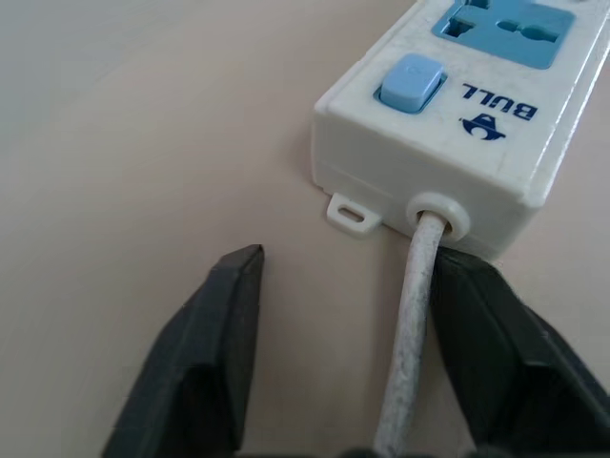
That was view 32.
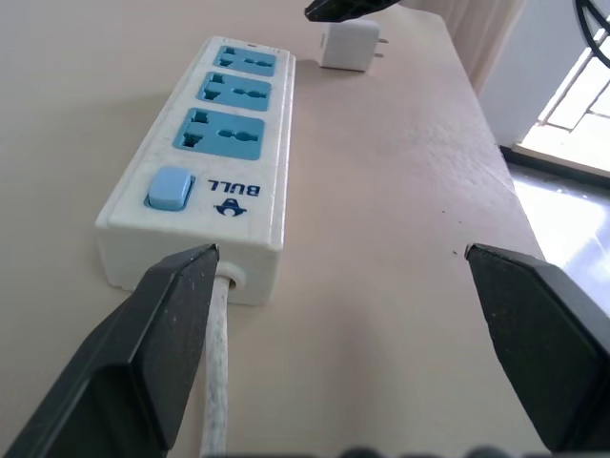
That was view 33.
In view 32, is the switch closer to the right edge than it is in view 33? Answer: yes
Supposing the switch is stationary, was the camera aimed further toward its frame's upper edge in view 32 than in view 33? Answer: no
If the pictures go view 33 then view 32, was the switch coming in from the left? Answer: yes
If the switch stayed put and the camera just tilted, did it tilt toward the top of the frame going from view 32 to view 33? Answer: yes
